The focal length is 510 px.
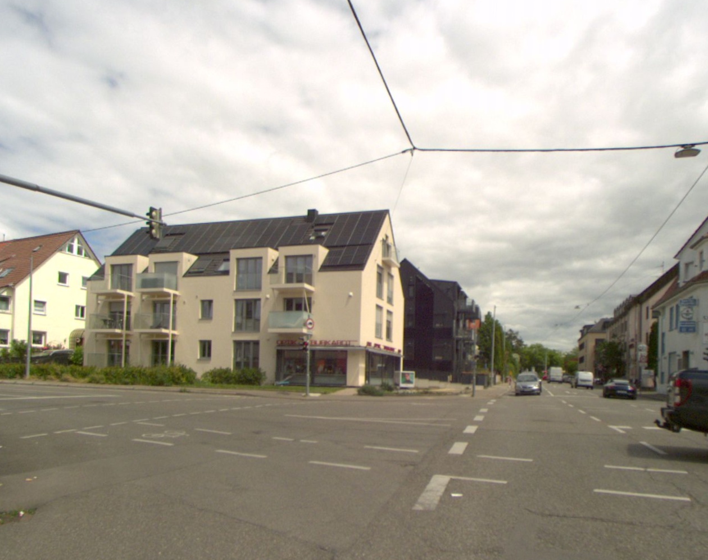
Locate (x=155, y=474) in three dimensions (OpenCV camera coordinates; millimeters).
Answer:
(-2883, 2820, 7227)

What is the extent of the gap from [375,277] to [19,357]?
28398 millimetres

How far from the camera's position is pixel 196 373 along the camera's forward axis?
31589mm

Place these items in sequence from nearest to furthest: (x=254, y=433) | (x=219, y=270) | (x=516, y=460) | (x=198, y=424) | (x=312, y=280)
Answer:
(x=516, y=460)
(x=254, y=433)
(x=198, y=424)
(x=312, y=280)
(x=219, y=270)

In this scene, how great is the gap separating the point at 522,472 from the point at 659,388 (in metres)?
2.53

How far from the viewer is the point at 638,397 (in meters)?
7.62

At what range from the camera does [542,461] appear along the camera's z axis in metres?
8.08

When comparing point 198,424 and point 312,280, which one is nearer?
point 198,424

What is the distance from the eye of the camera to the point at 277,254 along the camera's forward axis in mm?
35693

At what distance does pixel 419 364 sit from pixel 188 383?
23.5 metres

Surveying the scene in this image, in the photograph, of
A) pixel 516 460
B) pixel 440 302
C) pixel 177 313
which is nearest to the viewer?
pixel 516 460

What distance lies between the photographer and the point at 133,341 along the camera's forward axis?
3723 centimetres

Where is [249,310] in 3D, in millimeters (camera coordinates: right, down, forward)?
(-7446, 2352, 37205)

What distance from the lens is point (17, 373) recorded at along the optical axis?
34560 mm

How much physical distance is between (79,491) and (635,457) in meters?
8.66

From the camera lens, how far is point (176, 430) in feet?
37.2

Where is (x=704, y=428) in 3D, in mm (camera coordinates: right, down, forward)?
(5212, 2184, 7054)

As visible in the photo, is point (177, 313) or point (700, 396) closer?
point (700, 396)

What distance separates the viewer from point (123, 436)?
1055 cm

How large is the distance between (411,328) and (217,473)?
4204 cm

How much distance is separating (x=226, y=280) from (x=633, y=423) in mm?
30826

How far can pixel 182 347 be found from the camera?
3585 centimetres

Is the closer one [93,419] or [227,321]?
[93,419]
